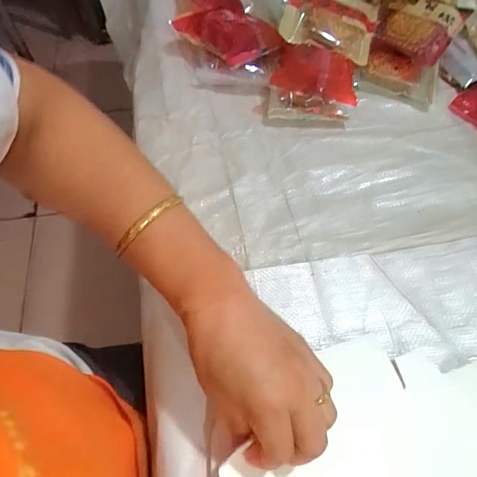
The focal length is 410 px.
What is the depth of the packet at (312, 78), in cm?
54.5
